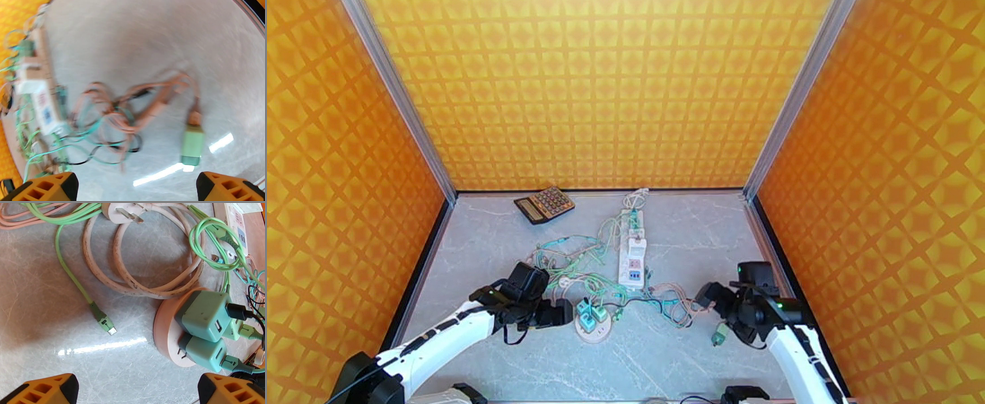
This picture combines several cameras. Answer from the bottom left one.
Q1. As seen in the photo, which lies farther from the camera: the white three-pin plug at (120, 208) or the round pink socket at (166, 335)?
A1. round pink socket

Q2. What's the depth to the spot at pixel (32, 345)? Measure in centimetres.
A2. 11.5

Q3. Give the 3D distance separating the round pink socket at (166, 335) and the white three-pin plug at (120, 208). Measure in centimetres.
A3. 12.7

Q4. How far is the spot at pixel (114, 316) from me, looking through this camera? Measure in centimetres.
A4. 14.7

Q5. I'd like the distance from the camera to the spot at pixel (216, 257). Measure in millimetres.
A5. 193

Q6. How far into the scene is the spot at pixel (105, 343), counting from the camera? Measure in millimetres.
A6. 146

